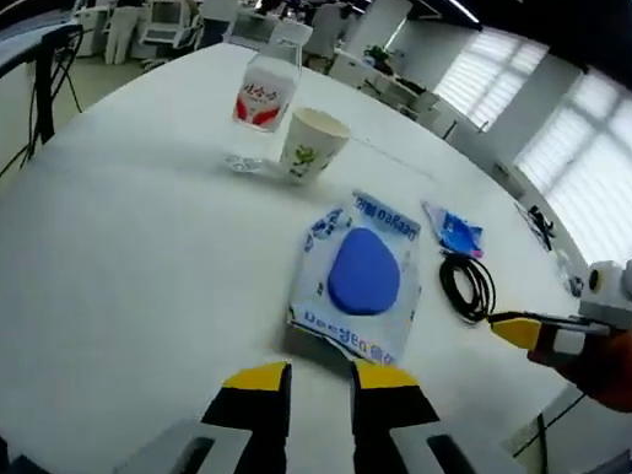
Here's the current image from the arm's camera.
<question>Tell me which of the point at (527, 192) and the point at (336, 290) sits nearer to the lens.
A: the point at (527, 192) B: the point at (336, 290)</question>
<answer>B</answer>
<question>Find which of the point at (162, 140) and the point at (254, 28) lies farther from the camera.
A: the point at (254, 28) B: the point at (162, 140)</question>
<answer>A</answer>
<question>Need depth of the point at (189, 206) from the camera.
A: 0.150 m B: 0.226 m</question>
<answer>B</answer>
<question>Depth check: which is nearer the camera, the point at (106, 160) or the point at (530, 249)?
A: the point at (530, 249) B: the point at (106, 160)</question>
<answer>B</answer>
